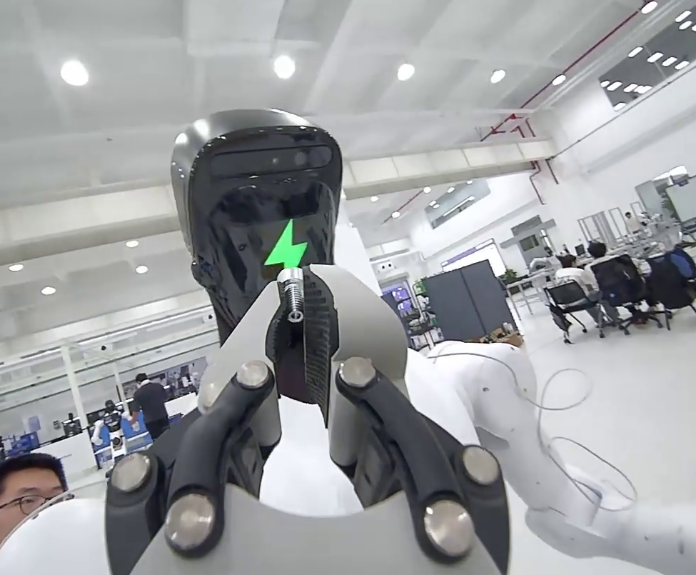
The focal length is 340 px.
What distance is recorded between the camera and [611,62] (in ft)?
21.069

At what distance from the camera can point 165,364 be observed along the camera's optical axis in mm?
5873

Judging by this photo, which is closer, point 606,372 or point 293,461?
point 293,461

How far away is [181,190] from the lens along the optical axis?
0.958 ft

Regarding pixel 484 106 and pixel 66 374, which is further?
pixel 484 106

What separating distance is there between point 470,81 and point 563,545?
7.011 metres

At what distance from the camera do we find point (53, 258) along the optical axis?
4904 millimetres

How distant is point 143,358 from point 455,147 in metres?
7.606

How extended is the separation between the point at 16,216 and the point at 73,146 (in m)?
1.306

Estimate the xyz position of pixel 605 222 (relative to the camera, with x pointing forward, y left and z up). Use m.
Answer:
(6.100, -4.488, 1.138)

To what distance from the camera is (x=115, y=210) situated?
4.618 meters

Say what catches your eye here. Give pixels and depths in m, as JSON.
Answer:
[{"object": "small bolt", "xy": [293, 293], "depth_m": 0.126}, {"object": "dark screen", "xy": [240, 206], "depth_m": 0.300}, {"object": "green lightning-bolt sign", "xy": [286, 244], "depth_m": 0.328}]

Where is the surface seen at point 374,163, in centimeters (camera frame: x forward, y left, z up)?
(682.6, -43.4, 246.0)

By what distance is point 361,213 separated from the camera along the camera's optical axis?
7285 mm

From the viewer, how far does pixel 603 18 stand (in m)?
5.555

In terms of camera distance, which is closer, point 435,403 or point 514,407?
point 435,403

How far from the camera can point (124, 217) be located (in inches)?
182.10

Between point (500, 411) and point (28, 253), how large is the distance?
605.5cm
